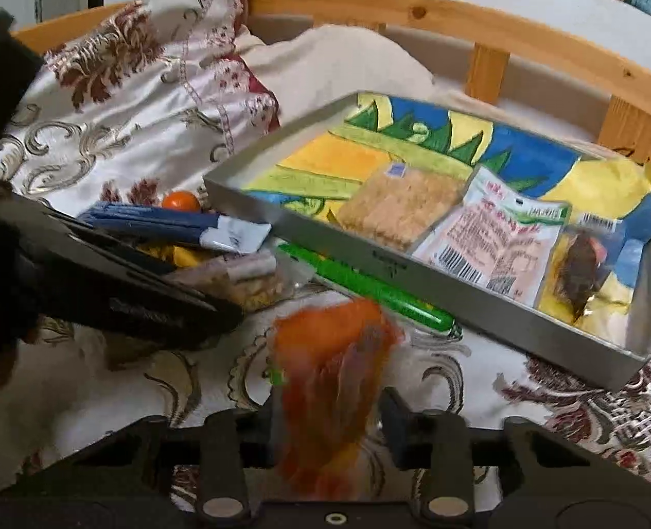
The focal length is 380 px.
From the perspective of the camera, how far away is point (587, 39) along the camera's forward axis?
36.7cm

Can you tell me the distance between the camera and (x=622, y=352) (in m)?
0.16

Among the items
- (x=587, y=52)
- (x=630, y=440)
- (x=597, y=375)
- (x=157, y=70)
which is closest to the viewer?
(x=630, y=440)

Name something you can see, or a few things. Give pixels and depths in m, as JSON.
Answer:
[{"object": "tray", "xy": [435, 278], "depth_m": 0.218}, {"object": "orange snack bag", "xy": [332, 360], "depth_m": 0.144}]

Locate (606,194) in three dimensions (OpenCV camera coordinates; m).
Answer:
(0.271, -0.076, 0.298)

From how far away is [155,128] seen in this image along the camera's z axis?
14.13 inches

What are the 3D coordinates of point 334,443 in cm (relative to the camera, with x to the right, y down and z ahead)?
(0.3, 5.9, 11.8)

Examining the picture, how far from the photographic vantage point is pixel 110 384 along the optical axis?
17.3cm

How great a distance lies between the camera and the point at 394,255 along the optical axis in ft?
0.75

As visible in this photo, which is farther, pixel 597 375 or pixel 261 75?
pixel 261 75

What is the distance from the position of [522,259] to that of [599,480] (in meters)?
0.21

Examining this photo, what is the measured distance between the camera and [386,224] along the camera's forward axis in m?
0.27

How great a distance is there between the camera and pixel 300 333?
0.497ft

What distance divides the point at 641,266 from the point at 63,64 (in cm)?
61.6

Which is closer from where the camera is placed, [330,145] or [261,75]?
[330,145]

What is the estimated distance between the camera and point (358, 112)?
0.45 meters

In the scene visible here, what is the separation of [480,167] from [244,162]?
0.22m

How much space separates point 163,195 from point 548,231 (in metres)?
0.34
